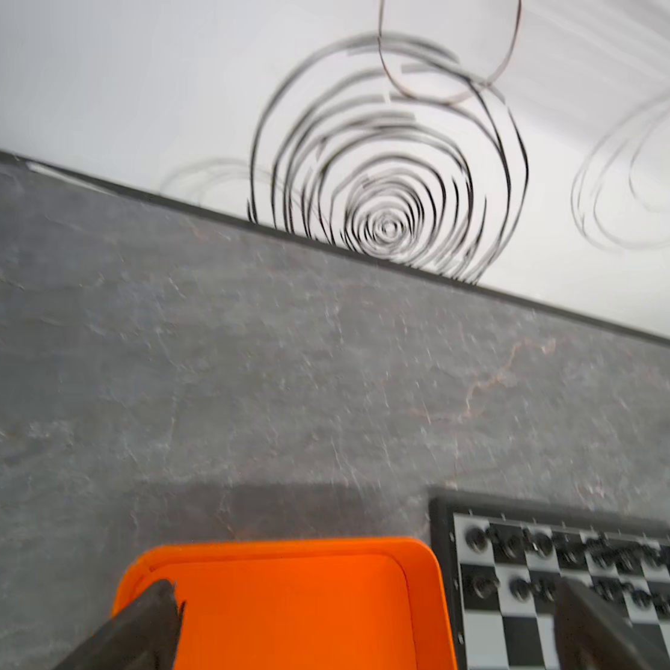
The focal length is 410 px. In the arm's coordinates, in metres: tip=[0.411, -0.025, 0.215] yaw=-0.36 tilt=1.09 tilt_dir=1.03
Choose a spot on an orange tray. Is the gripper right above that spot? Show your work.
Orange tray: pixel (317, 633)
Going straight down, the gripper lands at: (257, 641)
Gap right in the image ≈ 0.038 m
Gap up in the image ≈ 0.005 m
Image right, in the arm's axes = (cos(yaw), sin(yaw)) = (cos(-0.36), sin(-0.36)) = (0.936, -0.352)
Image up, in the arm's axes = (-sin(yaw), cos(yaw)) = (0.352, 0.936)
Move = gap right × image right + gap up × image up = 0.038 × (0.936, -0.352) + 0.005 × (0.352, 0.936) = (0.037, -0.009) m
New position = tip + move = (0.411, -0.025) + (0.037, -0.009) = (0.448, -0.034) m
Length of the move = √(0.037² + (-0.009)²) = 0.038 m
Lined up (within 0.02 m)? 0.038 ≥ 0.02, so no
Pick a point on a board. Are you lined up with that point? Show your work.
Board: pixel (501, 625)
Going straight down, the gripper lands at: (257, 641)
Gap right in the image ≈ 0.174 m
Gap up in the image ≈ 0.010 m
Image right, in the arm's axes = (cos(yaw), sin(yaw)) = (cos(-0.36), sin(-0.36)) = (0.936, -0.352)
Image up, in the arm's axes = (-sin(yaw), cos(yaw)) = (0.352, 0.936)
Move = gap right × image right + gap up × image up = 0.174 × (0.936, -0.352) + 0.010 × (0.352, 0.936) = (0.166, -0.052) m
New position = tip + move = (0.411, -0.025) + (0.166, -0.052) = (0.577, -0.077) m
Length of the move = √(0.166² + (-0.052)²) = 0.174 m
Lined up (within 0.02 m)? 0.174 ≥ 0.02, so no
